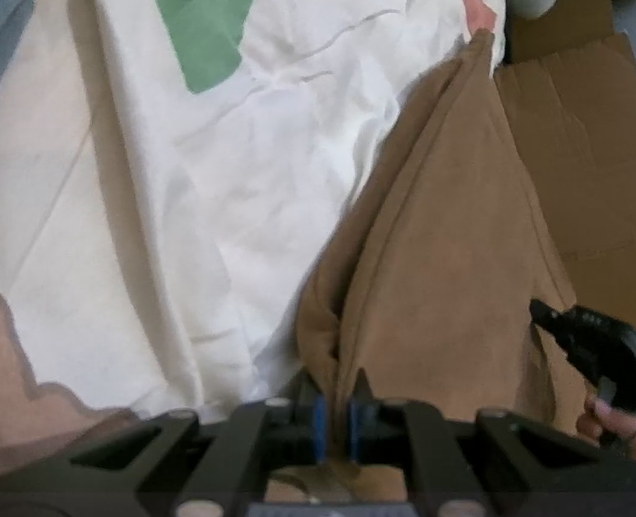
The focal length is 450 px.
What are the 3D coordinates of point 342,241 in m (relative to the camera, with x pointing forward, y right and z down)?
(0.185, 0.010, -0.007)

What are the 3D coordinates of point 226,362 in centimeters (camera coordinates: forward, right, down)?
(12.9, -2.7, 3.1)

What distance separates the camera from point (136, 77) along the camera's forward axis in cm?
11.1

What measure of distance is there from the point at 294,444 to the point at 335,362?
2.00 inches

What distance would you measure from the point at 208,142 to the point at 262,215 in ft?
0.108

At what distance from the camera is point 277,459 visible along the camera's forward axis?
94mm

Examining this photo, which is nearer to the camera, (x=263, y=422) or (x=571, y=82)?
(x=263, y=422)

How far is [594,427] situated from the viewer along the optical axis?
31.3cm

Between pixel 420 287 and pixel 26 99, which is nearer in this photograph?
pixel 26 99

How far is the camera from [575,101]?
51.3 centimetres

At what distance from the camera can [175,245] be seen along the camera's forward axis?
117 mm

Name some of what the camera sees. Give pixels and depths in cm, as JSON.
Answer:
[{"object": "white sheet", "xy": [276, 104], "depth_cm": 16.7}, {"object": "brown cloth", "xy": [449, 236], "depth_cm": 24.7}]

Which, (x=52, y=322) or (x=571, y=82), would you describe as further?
(x=571, y=82)

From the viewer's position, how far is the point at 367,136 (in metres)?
0.217

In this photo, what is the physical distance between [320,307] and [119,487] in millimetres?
108

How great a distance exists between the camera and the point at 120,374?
0.110 metres

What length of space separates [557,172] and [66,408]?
64.6 centimetres

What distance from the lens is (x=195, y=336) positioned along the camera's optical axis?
12.3cm
